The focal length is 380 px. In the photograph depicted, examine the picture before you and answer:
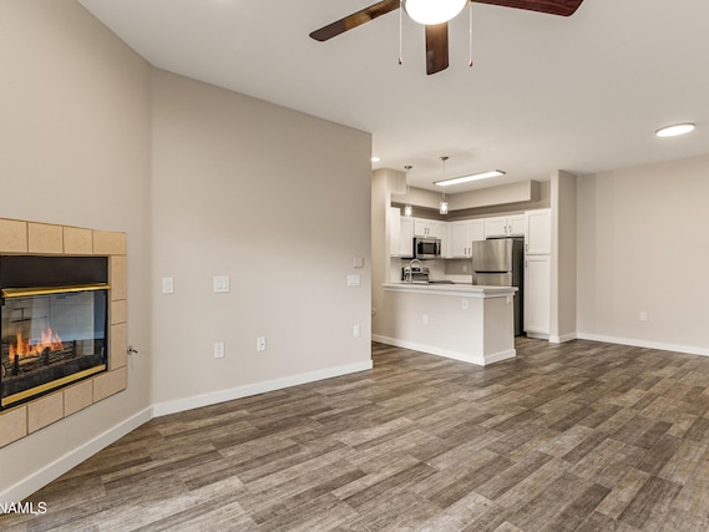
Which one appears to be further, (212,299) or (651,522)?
(212,299)

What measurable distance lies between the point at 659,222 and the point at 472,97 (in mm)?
4077

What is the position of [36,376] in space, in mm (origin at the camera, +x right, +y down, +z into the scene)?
(-1709, 596, 1997)

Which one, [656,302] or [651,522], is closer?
[651,522]

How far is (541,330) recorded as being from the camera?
6325 mm

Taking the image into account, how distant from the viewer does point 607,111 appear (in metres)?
3.72

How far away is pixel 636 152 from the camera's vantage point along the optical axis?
201 inches

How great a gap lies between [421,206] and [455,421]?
4.81 meters

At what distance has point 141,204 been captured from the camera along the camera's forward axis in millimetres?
2804

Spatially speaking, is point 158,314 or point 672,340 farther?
point 672,340

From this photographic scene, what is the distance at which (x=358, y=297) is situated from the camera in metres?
4.31

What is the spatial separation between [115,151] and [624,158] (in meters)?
6.17

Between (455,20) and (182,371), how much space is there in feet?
10.5

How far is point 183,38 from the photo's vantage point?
253cm

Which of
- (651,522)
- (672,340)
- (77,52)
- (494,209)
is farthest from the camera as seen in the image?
(494,209)

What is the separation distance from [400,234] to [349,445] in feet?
14.0

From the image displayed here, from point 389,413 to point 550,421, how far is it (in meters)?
1.24

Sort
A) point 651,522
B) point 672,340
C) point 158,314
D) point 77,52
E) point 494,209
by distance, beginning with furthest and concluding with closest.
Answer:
point 494,209, point 672,340, point 158,314, point 77,52, point 651,522

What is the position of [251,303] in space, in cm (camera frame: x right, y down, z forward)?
(-95, 34, 343)

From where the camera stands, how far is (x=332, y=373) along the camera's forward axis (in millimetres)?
4062

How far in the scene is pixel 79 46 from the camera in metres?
2.23

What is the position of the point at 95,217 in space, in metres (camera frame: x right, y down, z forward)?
(-1.66, -0.31, 2.38)

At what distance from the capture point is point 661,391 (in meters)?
3.74
